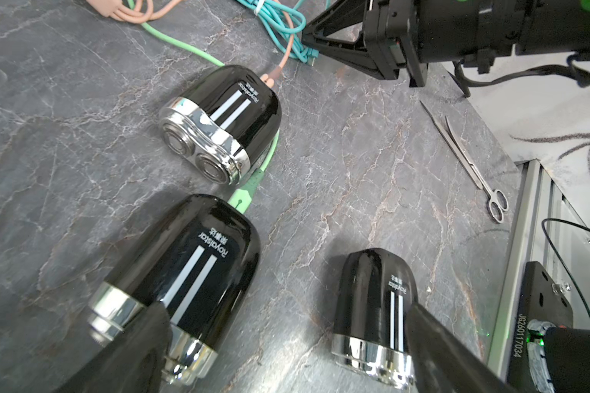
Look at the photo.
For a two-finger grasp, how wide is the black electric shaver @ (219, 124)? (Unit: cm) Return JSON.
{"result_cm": 6}

